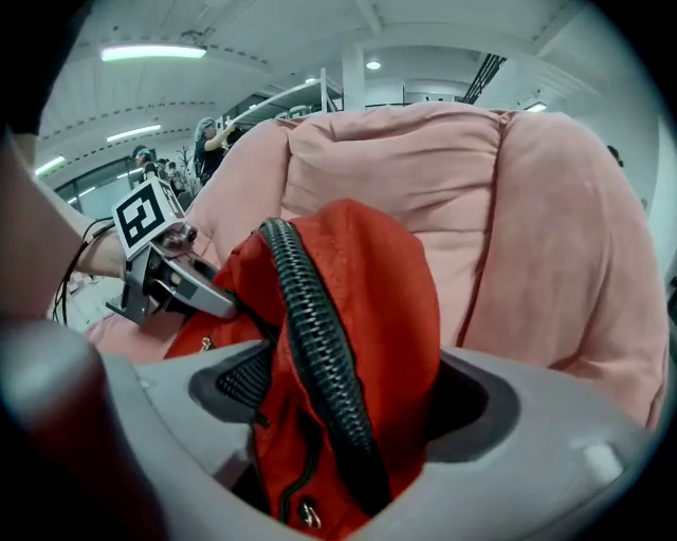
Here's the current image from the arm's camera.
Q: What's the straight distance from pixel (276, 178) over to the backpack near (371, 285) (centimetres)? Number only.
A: 30.2
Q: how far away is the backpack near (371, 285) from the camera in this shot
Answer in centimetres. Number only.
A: 9.9
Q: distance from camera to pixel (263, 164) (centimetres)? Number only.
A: 26.9
